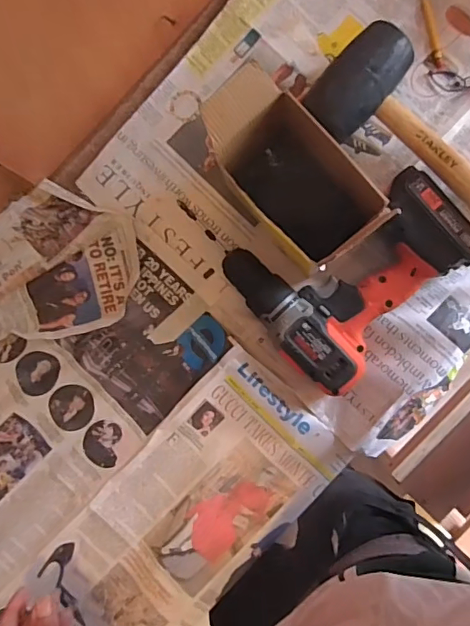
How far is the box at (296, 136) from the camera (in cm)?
51.2
